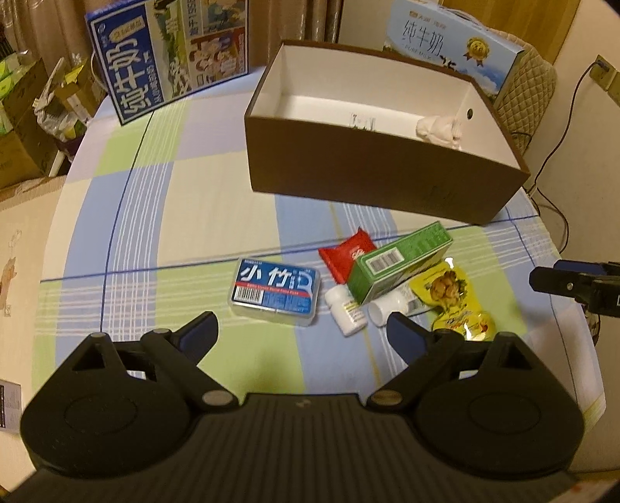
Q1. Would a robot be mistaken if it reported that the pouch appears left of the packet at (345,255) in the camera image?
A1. yes

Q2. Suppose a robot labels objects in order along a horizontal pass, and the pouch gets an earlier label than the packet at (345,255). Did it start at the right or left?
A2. right

